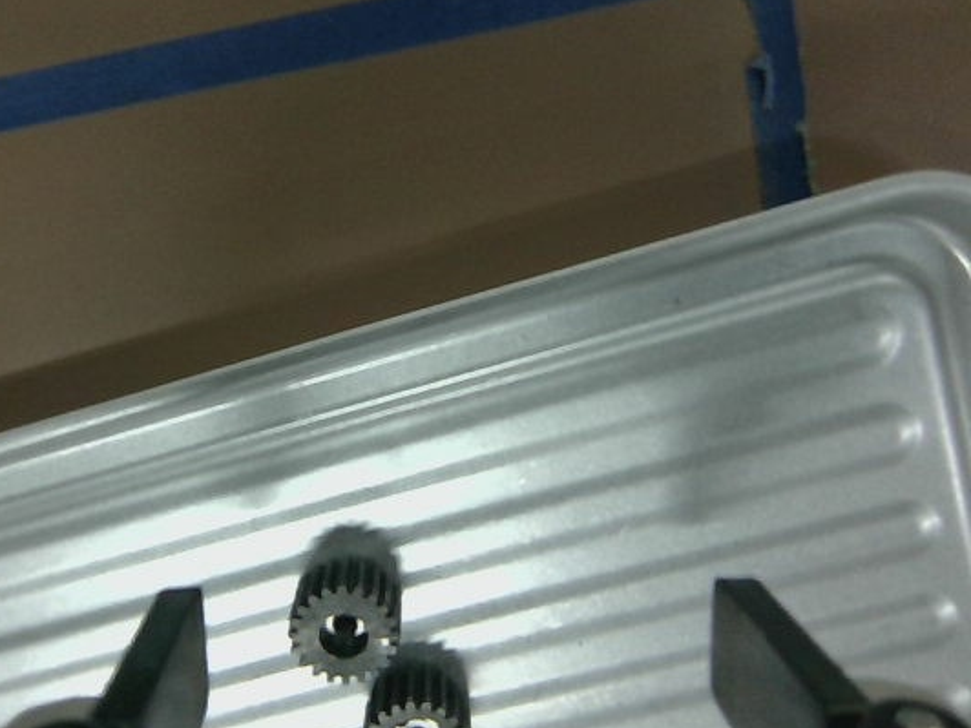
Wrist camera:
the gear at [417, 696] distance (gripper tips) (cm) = 2.2
